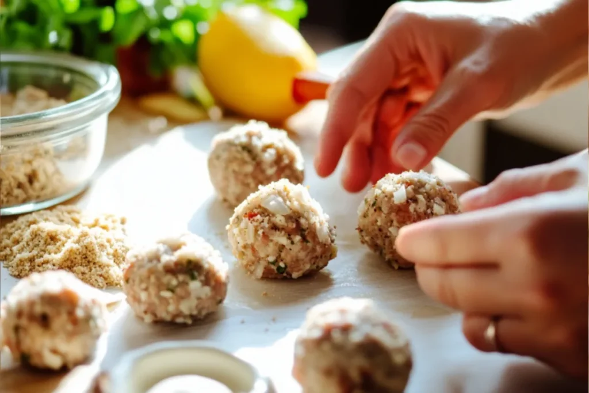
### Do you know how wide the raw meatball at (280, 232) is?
Probably around 4.8cm.

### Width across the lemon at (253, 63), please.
I'd estimate 6.2cm.

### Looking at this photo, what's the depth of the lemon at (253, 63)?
Somewhere near 62.2cm.

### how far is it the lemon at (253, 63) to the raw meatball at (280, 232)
Straight line: 18.6cm.

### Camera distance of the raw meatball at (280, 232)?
About 46.2cm.

